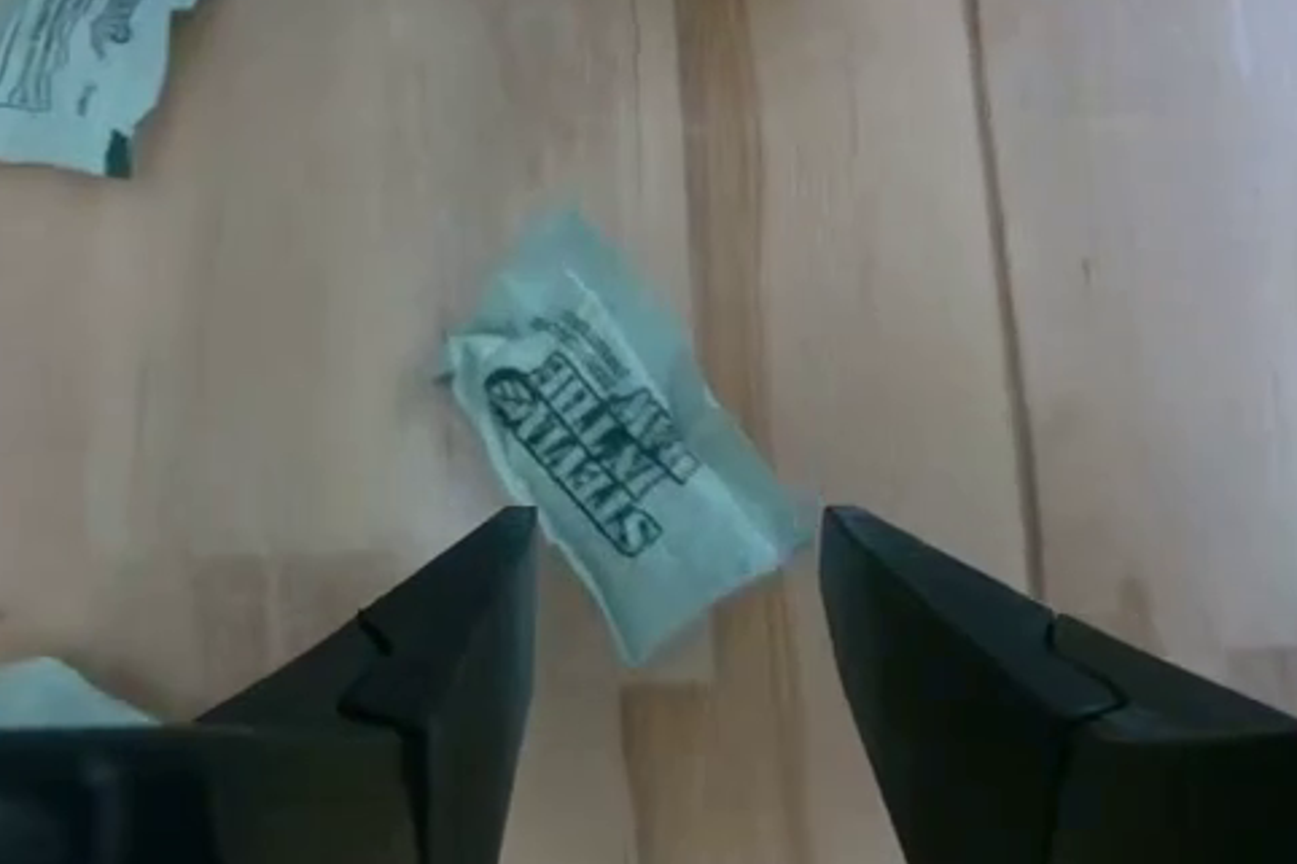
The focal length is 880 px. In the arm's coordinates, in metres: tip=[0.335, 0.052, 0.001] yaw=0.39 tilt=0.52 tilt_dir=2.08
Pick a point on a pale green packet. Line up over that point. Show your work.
Pale green packet: pixel (617, 448)
Spot straight below the gripper: (699, 554)
Error right in the picture ~ -0.010 m
Error up in the picture ~ 0.014 m
Picture right, in the arm's axes = (cos(yaw), sin(yaw)) = (cos(0.39), sin(0.39)) = (0.925, 0.380)
Picture up, in the arm's axes = (-sin(yaw), cos(yaw)) = (-0.380, 0.925)
Move = error right * picture right + error up * picture up = -0.010 * (0.925, 0.380) + 0.014 * (-0.380, 0.925) = (-0.015, 0.009) m
Goal = tip + move = (0.335, 0.052) + (-0.015, 0.009) = (0.320, 0.061) m
Distance to move = sqrt((-0.015)**2 + 0.009**2) = 0.017 m
Lined up before the move (within 0.02 m)? 0.017 < 0.02, so yes
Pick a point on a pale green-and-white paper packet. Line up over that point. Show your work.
Pale green-and-white paper packet: pixel (63, 74)
Spot straight below the gripper: (699, 554)
Error right in the picture ~ -0.091 m
Error up in the picture ~ 0.068 m
Picture right, in the arm's axes = (cos(yaw), sin(yaw)) = (cos(0.39), sin(0.39)) = (0.925, 0.380)
Picture up, in the arm's axes = (-sin(yaw), cos(yaw)) = (-0.380, 0.925)
Move = error right * picture right + error up * picture up = -0.091 * (0.925, 0.380) + 0.068 * (-0.380, 0.925) = (-0.110, 0.028) m
Goal = tip + move = (0.335, 0.052) + (-0.110, 0.028) = (0.225, 0.080) m
Distance to move = sqrt((-0.110)**2 + 0.028**2) = 0.114 m
Lined up before the move (within 0.02 m)? 0.114 >= 0.02, so no
